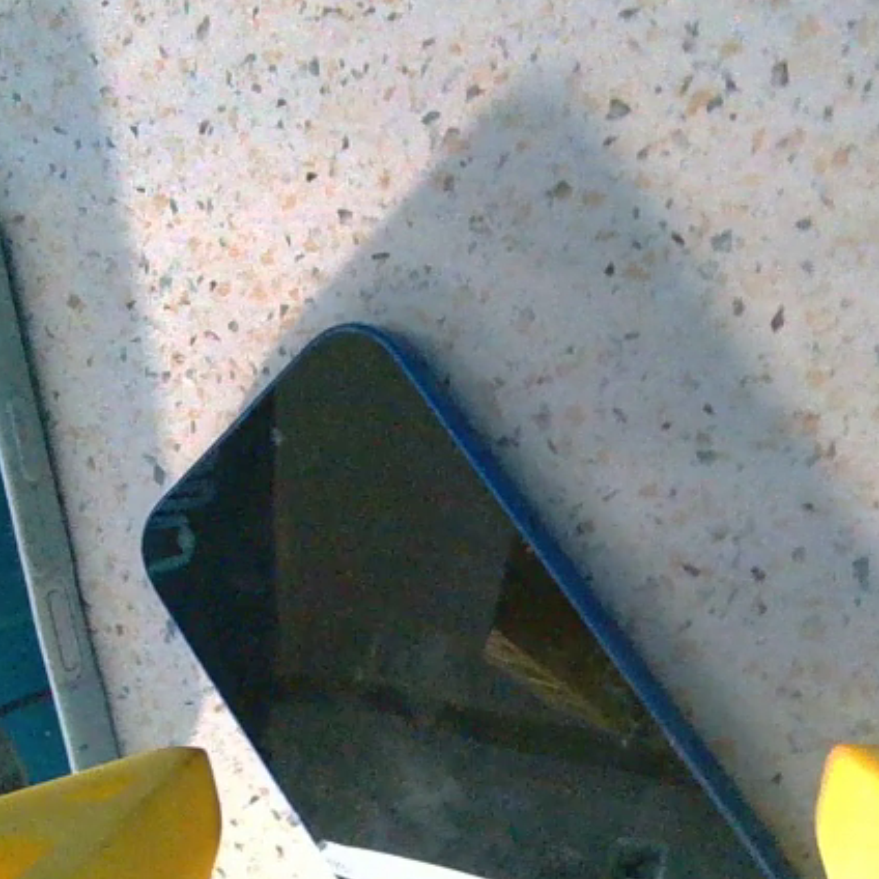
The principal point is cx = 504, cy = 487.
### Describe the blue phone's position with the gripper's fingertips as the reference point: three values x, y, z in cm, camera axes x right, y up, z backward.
(-1.2, 0.5, -4.2)

